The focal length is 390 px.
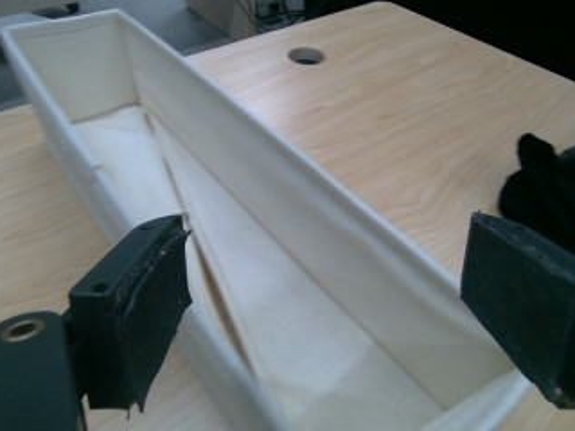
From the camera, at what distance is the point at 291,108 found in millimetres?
432

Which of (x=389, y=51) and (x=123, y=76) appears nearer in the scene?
(x=123, y=76)

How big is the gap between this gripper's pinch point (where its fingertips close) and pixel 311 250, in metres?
0.144

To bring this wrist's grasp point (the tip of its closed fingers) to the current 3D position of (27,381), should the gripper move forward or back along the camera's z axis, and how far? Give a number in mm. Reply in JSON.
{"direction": "back", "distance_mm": 61}

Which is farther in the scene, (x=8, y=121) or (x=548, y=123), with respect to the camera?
(x=548, y=123)

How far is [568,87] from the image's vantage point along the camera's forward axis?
499 millimetres

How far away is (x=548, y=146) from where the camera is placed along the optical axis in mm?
327

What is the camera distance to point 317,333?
24.2 cm

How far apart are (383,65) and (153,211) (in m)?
0.369

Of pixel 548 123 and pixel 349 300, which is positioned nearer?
pixel 349 300

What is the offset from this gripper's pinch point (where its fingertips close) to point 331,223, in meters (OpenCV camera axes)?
(0.017, -0.003, 0.113)

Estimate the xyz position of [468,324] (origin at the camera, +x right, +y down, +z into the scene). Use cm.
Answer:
(8.3, 5.0, 17.9)

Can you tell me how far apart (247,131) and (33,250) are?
187 mm

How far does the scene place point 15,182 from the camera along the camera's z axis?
1.105ft

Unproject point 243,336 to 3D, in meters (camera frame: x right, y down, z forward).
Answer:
(-0.026, 0.072, 0.232)

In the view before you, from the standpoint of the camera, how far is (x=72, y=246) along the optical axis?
0.295 m

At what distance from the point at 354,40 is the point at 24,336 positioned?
0.579m

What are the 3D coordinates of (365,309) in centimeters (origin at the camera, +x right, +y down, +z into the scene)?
(4.7, 5.7, 23.6)

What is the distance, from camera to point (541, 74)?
20.36 inches

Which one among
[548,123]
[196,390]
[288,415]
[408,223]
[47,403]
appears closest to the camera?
[47,403]

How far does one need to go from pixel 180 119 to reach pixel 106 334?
298 mm

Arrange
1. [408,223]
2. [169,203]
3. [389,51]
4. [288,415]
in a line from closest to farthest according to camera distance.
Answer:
[288,415] → [169,203] → [408,223] → [389,51]

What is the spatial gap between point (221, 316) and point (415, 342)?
0.373 ft

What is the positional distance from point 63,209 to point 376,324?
10.33 inches

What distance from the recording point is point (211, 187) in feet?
1.042

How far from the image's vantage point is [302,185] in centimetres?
23.5

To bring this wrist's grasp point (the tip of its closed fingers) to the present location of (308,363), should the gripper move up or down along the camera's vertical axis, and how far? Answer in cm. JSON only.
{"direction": "down", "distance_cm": 8.0}
